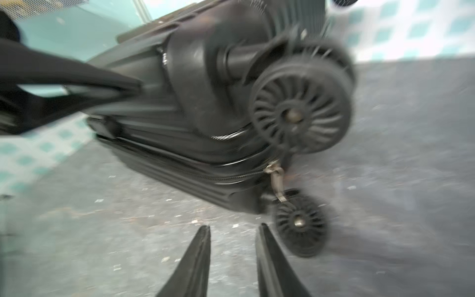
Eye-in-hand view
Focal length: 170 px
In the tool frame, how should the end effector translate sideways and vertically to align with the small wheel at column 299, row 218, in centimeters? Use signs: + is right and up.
[7.2, -6.4]
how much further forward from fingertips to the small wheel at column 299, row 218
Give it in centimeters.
7.1
